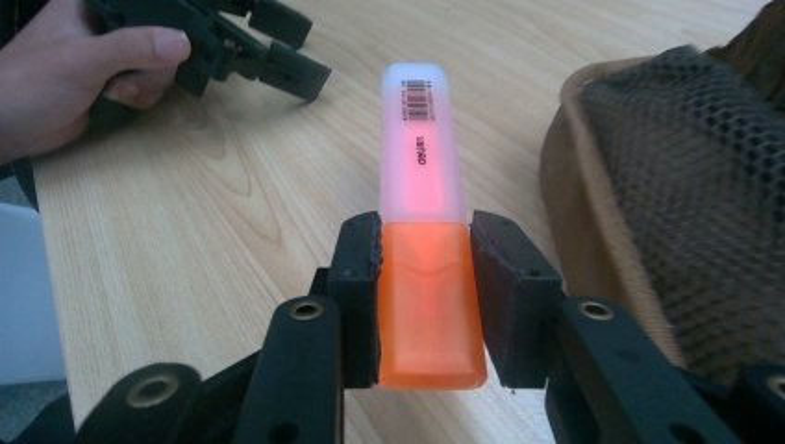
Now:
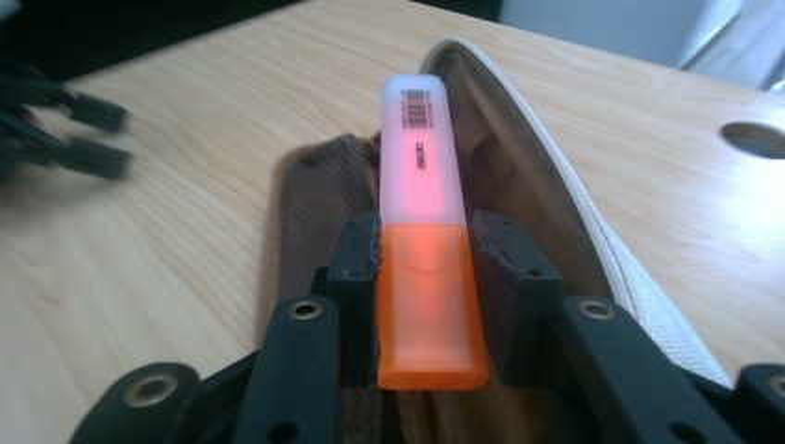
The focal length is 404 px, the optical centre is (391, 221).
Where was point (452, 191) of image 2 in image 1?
moved
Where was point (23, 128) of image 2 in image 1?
[229, 28]
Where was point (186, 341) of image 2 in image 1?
hidden
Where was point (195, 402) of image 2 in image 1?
on the gripper
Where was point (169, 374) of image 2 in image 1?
on the gripper
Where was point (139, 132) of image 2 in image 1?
[319, 47]
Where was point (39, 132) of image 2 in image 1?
[244, 34]
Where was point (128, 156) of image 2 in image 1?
[327, 71]
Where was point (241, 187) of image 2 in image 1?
[466, 119]
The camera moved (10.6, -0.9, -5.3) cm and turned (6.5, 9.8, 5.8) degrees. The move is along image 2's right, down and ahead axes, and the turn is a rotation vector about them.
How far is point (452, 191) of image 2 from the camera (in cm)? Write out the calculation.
In image 1: it moved, so can't triangulate
Depth by eye ~ 11.5 cm
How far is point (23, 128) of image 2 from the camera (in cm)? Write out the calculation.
In image 1: (229, 28)
Lens distortion: small
Corrected for the turn = (229, 28) rotated by (-6.5, -9.8, -5.8) degrees = (134, 88)
Disparity in x = 134 - 23 = 111 px
Pixels from centre = 134 - 391 = -257 px
Depth = (focal length * move right - pixels from centre * move ahead) / disparity = (404 * 10.6 - (-257) * (-5.3)) / 111 = (4282.4 - 1362.1) / 111 = 2920.3 / 111 = 26.3 cm
